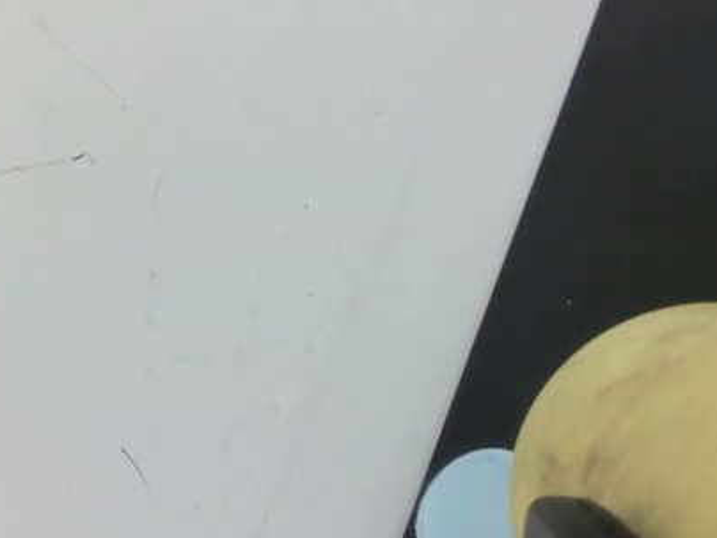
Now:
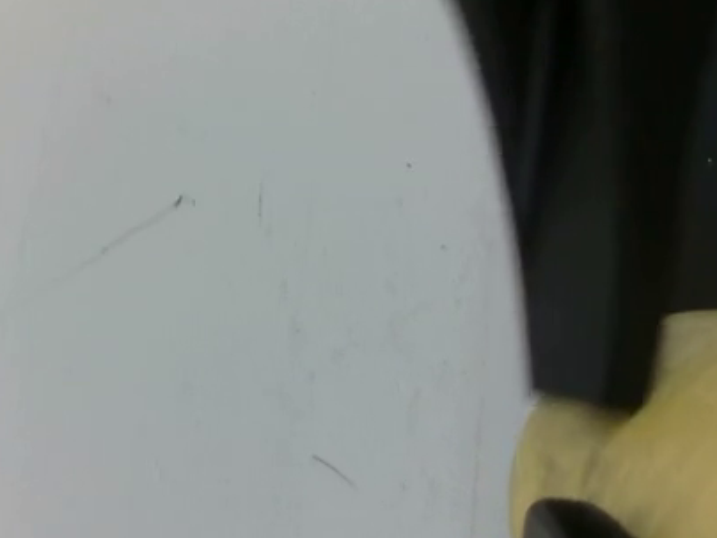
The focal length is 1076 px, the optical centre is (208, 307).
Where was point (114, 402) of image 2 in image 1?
out of view
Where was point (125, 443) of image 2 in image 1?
out of view
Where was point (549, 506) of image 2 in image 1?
on the gripper
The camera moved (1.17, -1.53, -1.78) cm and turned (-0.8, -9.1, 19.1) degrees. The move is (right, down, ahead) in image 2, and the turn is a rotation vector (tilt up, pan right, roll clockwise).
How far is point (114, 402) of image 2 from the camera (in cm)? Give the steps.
In image 1: out of view, so can't triangulate
Depth ≈ 51.9 cm
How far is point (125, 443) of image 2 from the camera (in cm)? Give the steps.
In image 1: out of view, so can't triangulate
Depth ≈ 51.8 cm
